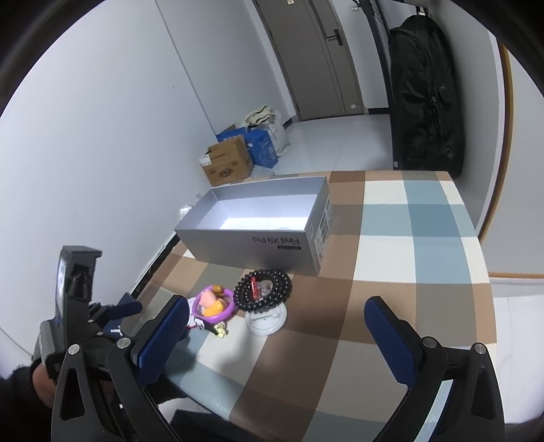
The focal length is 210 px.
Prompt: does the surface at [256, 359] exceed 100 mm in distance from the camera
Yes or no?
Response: Yes

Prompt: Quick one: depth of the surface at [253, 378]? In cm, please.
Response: Roughly 14.7 cm

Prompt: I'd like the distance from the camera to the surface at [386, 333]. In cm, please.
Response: Roughly 7.5 cm

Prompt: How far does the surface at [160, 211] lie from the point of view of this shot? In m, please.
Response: Roughly 1.008 m

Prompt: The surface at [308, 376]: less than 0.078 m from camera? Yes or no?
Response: No

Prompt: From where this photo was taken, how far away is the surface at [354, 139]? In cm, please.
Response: Roughly 148.4 cm

